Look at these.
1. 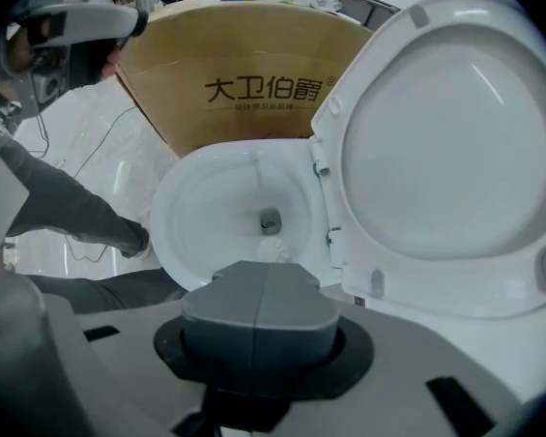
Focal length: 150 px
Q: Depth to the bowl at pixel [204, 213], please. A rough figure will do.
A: 0.40 metres
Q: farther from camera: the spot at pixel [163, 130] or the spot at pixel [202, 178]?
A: the spot at pixel [163, 130]
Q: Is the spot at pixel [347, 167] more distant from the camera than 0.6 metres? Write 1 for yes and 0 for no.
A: 0
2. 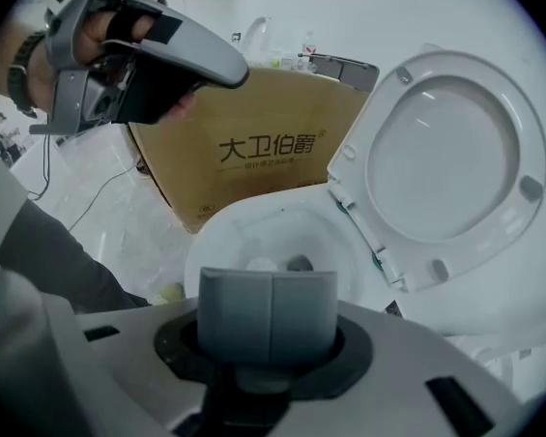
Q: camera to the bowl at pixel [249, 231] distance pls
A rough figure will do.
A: 0.38 metres
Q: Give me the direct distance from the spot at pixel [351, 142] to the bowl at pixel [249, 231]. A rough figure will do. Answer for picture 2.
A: 0.33 metres
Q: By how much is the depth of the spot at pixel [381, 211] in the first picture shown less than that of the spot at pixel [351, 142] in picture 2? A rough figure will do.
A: 0.11 metres
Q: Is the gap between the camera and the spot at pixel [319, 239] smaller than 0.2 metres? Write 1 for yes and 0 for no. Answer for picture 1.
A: 0
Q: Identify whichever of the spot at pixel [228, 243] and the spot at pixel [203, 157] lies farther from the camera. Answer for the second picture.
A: the spot at pixel [203, 157]
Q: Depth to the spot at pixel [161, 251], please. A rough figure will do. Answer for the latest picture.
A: 0.61 metres
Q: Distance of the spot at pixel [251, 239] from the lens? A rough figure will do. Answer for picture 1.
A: 0.46 metres
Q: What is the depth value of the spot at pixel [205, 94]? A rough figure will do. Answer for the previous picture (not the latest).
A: 0.33 metres
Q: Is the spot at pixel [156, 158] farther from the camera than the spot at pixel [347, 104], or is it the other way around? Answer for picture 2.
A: the spot at pixel [347, 104]
